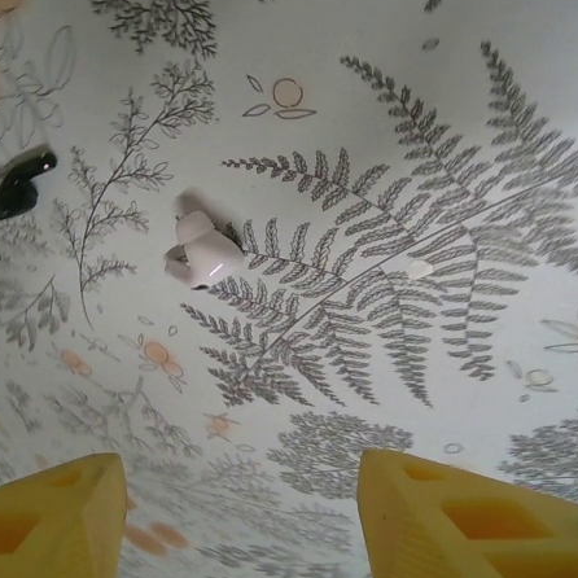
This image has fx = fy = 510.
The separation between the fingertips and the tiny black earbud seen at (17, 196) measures 13.0 centimeters.
